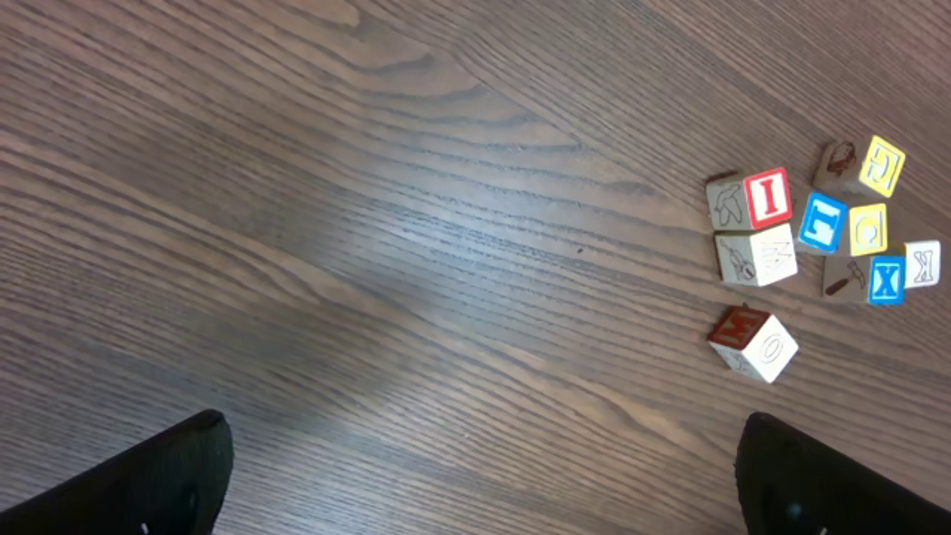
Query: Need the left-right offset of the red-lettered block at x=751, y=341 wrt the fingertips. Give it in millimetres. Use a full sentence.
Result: Compared with the fingertips, the red-lettered block at x=751, y=341 sits off to the side by 157 millimetres right.
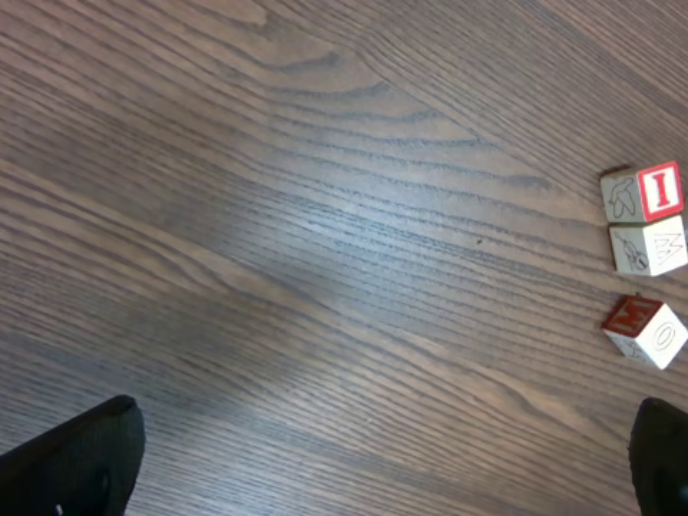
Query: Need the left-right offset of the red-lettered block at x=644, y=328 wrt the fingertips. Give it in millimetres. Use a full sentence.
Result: Compared with the fingertips, the red-lettered block at x=644, y=328 sits off to the side by 157 millimetres right.
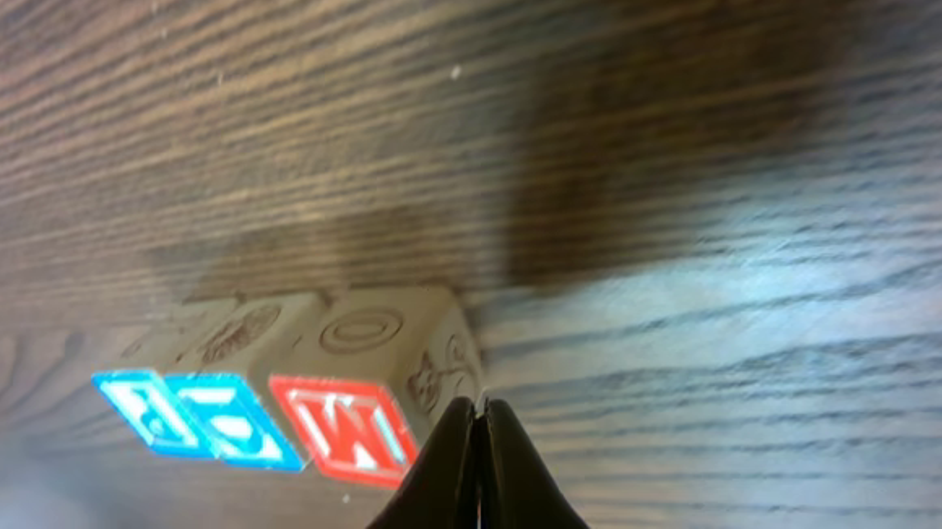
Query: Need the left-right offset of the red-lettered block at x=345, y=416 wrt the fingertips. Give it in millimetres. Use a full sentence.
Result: Compared with the fingertips, the red-lettered block at x=345, y=416 sits off to the side by 25 millimetres left.
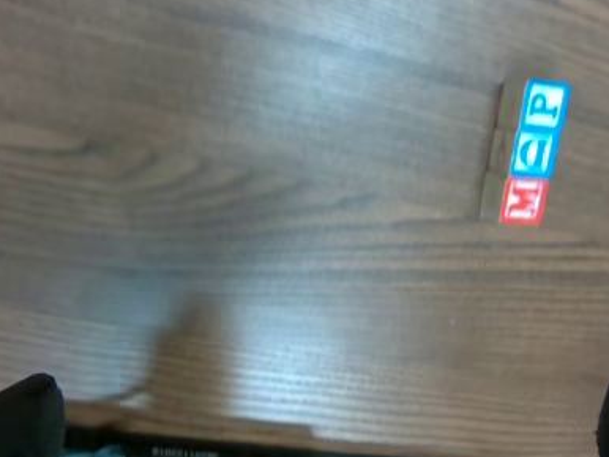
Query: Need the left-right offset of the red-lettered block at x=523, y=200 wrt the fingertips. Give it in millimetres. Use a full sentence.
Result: Compared with the fingertips, the red-lettered block at x=523, y=200 sits off to the side by 130 millimetres right.
